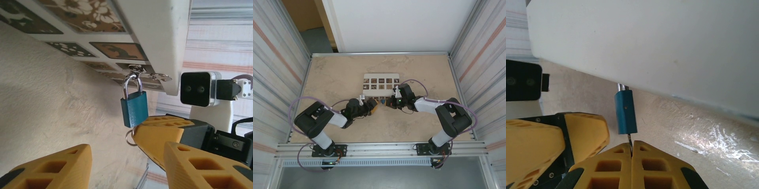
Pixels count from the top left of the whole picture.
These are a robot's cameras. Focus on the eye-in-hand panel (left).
Left/right offset of the small blue padlock at (135,108) with respect to the end effector in cm? Tell me briefly.
0.8 centimeters to the right, roughly.
Sideways adjustment for the white box at (150,23) in cm? Answer in a sentence.
It comes to 0.8 centimeters to the right.
2 centimeters forward along the gripper axis — would that still leave it short of the small blue padlock at (135,108)?
yes
